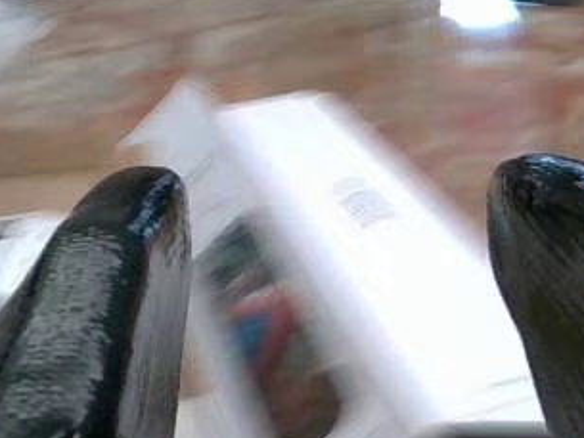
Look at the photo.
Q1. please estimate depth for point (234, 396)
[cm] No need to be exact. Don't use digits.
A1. twenty-six centimetres

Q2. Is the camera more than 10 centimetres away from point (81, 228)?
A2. nope

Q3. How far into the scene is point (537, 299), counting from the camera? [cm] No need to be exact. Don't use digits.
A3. nine centimetres

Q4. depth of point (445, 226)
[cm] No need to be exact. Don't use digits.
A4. twenty-eight centimetres

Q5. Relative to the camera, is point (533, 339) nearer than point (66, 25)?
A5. yep

